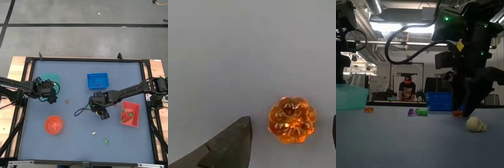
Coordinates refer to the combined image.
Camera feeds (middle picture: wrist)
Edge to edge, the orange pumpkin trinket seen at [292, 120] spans 22 millimetres.
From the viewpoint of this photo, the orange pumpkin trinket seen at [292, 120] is 99 millimetres away.
